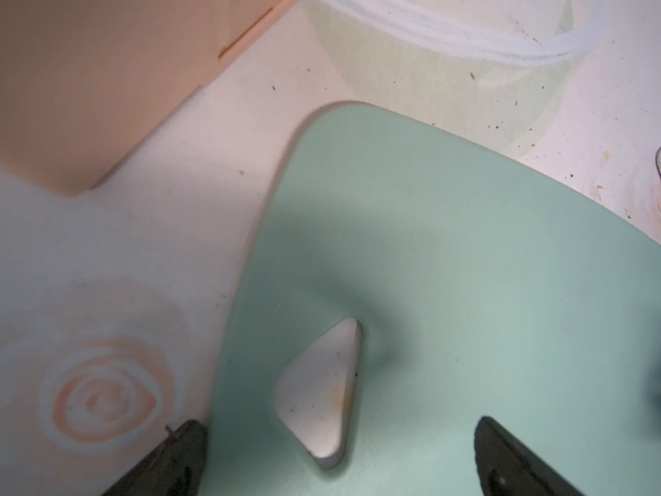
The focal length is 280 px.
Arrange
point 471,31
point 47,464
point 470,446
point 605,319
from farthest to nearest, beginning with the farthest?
point 605,319, point 471,31, point 470,446, point 47,464

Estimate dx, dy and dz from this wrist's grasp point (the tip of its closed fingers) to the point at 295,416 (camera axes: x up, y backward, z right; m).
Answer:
(-0.005, -0.009, -0.017)

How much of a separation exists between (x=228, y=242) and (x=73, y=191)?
4.2 centimetres

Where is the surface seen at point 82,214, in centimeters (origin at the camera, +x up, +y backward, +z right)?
(1.0, -8.8, -7.6)

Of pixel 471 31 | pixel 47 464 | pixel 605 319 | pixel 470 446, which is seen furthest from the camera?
pixel 605 319

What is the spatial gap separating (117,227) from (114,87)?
0.04 metres

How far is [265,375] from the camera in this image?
9.9cm

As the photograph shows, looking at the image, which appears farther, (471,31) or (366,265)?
(471,31)

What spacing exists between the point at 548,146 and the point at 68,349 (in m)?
0.24

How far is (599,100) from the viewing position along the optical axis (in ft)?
0.60

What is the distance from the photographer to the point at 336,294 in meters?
0.11

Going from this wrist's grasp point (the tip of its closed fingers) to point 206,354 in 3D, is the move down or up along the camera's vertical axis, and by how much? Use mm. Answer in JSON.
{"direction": "up", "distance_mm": 19}

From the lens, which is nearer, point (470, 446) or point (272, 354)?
point (272, 354)

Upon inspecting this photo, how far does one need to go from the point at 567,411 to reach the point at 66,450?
226mm

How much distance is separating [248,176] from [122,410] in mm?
82

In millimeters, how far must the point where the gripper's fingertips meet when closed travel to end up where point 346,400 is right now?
16

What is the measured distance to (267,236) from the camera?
0.344ft

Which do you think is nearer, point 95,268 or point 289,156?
point 95,268

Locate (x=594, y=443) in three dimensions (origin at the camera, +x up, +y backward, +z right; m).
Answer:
(-0.110, -0.157, 0.160)

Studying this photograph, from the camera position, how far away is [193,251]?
98 mm

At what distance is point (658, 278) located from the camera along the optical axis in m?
0.19

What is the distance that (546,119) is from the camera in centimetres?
16.5

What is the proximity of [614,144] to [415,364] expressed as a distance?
0.21m

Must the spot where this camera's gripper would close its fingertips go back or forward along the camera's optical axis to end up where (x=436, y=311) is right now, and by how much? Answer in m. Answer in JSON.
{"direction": "forward", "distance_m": 0.029}

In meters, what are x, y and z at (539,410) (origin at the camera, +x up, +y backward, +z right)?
(-0.081, -0.141, 0.112)

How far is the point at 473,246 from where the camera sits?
0.435 ft

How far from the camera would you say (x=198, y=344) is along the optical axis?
0.316 ft
